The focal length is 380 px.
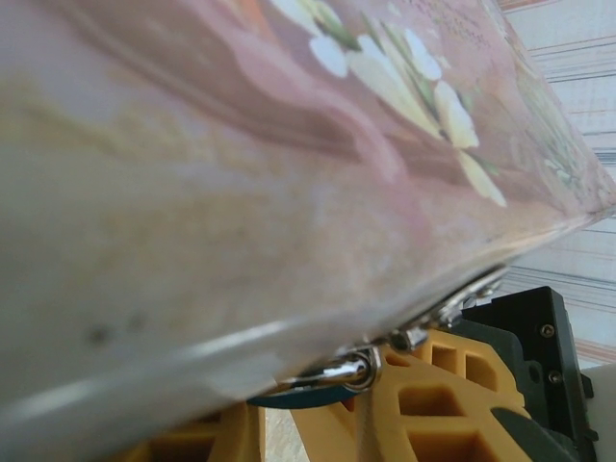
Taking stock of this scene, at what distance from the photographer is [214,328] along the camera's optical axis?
0.142 ft

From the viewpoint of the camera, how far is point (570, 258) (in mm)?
558

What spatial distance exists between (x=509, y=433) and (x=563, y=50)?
0.616 m

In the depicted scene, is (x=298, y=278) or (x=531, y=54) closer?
(x=298, y=278)

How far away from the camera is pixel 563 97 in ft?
1.701

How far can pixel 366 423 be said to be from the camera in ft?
0.202

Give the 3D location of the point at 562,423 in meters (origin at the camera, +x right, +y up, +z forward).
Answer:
(0.093, -0.069, 0.135)

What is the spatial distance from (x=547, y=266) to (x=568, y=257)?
0.103 feet

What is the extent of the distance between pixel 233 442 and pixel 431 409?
3.4 cm

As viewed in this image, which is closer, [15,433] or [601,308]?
[15,433]

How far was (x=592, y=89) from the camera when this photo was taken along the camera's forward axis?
0.497 m

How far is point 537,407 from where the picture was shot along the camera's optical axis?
0.420 ft

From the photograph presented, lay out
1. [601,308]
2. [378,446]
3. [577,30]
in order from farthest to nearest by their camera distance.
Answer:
1. [601,308]
2. [577,30]
3. [378,446]

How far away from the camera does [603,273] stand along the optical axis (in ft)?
1.762

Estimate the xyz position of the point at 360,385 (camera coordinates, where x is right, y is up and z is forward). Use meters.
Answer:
(0.010, -0.029, 0.070)

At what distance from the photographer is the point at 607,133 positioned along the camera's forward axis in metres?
0.498

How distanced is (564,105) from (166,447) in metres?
0.636
